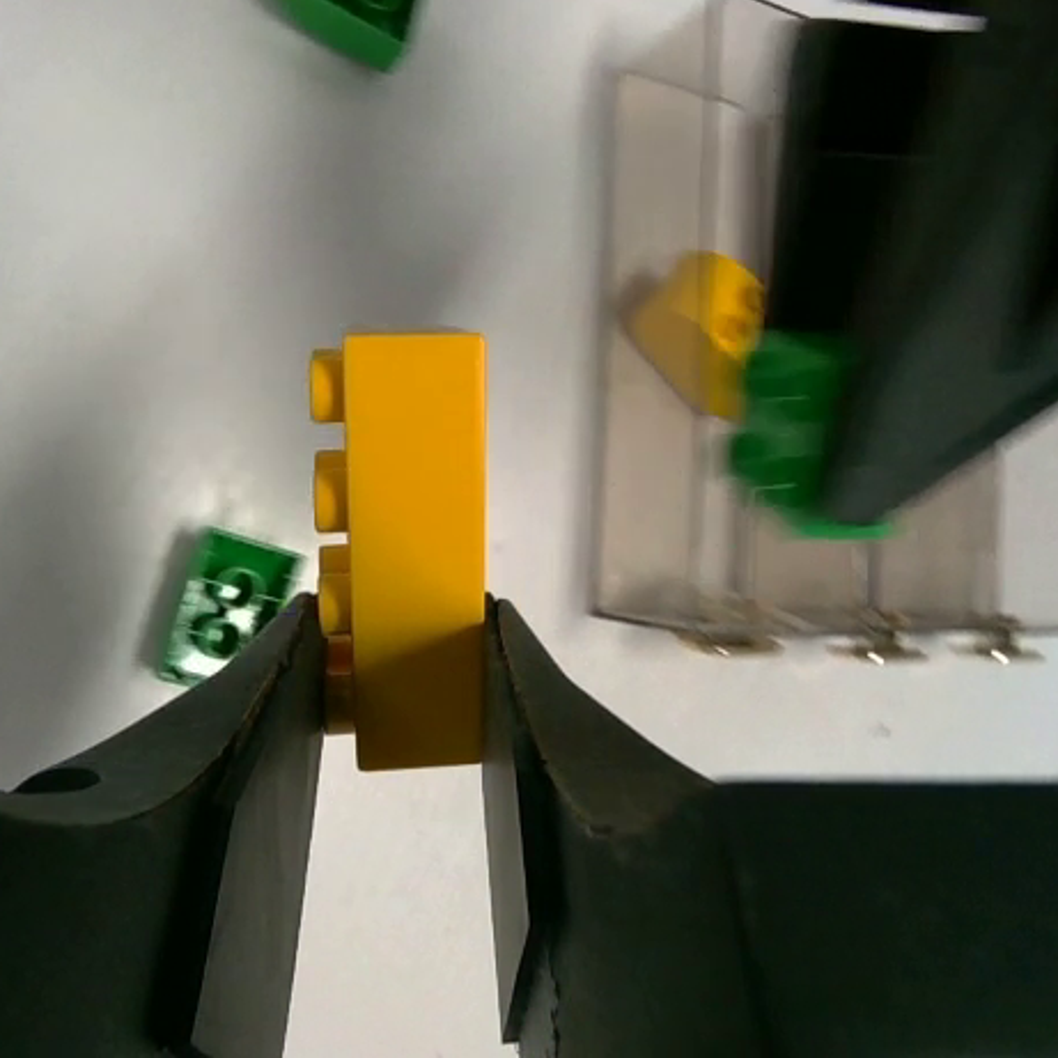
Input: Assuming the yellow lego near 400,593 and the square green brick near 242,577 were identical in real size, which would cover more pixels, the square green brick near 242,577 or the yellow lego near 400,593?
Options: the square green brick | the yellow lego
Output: the yellow lego
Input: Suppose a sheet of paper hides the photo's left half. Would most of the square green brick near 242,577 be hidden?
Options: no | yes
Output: yes
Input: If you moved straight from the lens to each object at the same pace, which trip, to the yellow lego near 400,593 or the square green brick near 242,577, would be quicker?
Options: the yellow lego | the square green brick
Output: the yellow lego
